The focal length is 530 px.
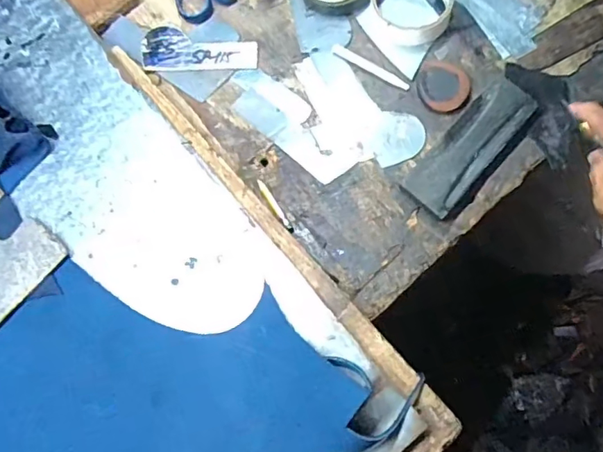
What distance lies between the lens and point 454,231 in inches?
19.00

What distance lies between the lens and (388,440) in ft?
1.30

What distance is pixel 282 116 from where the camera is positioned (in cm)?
53.6

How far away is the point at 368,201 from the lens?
1.638ft

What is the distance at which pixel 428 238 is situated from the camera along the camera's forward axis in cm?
48.5

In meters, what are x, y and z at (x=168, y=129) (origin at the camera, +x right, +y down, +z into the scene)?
(-0.130, -0.095, 0.522)

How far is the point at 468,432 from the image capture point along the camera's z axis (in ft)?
3.99

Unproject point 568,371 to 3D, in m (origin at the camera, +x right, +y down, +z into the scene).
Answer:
(0.638, 0.347, 1.224)

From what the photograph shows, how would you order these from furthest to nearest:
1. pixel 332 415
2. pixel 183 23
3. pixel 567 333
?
pixel 567 333 → pixel 183 23 → pixel 332 415

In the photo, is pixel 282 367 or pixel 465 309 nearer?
pixel 282 367

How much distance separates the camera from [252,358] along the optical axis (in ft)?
1.45

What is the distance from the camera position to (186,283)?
18.64 inches

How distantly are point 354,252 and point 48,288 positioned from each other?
0.28m

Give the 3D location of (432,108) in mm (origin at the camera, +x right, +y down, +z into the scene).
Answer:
(130, -117, 514)

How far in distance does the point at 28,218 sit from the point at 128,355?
0.17 meters

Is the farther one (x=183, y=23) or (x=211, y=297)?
(x=183, y=23)

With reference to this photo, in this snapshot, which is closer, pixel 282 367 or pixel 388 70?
pixel 282 367

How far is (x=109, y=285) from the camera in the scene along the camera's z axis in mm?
483

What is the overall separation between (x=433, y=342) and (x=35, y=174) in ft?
3.24

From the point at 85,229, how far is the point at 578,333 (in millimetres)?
1174

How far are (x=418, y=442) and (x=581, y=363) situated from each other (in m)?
1.02

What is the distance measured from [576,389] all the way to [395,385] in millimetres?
1017

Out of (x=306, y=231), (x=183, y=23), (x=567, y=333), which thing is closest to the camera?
(x=306, y=231)
